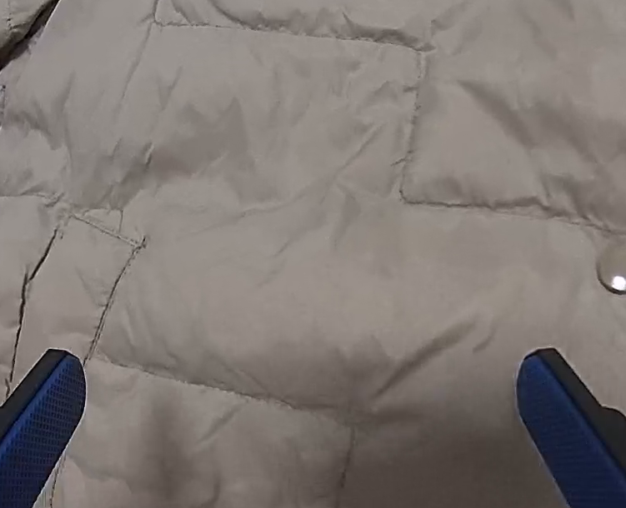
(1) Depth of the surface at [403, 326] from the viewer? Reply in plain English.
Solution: The camera sees the surface at [403, 326] at a depth of 14.1 centimetres.
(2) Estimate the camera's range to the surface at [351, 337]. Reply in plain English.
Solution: The depth of the surface at [351, 337] is 14.3 centimetres.
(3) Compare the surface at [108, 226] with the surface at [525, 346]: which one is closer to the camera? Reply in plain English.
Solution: Checking the surface at [108, 226] against the surface at [525, 346], the one with less depth is the surface at [525, 346].
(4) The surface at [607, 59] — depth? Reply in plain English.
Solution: The camera sees the surface at [607, 59] at a depth of 13.6 centimetres.
